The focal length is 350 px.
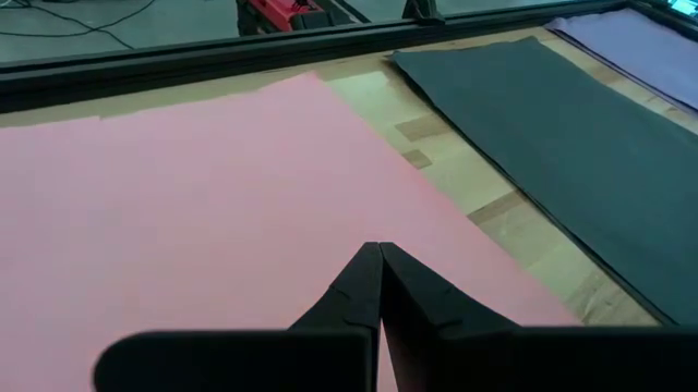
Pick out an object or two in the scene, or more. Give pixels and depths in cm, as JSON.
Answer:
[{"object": "pink sheet", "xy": [196, 207], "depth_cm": 18.3}]

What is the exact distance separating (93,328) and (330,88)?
8.52 inches

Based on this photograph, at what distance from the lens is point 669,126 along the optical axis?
0.33m

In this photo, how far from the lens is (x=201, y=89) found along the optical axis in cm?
24.9

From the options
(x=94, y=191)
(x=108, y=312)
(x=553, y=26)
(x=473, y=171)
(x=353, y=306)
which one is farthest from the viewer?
(x=553, y=26)

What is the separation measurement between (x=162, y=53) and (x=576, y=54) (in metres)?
0.44

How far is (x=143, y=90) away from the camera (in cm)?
23.6

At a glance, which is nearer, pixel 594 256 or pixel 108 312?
pixel 108 312

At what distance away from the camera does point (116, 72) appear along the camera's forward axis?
0.22 meters

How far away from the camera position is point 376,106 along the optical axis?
27.6 centimetres

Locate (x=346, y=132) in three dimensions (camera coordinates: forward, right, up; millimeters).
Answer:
(246, -3, 47)

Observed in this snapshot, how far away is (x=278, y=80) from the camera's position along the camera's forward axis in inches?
10.79

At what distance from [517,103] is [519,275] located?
0.603 ft

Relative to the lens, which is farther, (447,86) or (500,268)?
(447,86)

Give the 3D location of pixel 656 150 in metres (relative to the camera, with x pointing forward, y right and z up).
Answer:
(0.300, 0.262, 0.042)

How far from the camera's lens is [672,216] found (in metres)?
0.25

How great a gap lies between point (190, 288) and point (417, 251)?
0.369ft

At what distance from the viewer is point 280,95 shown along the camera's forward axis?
0.851 ft
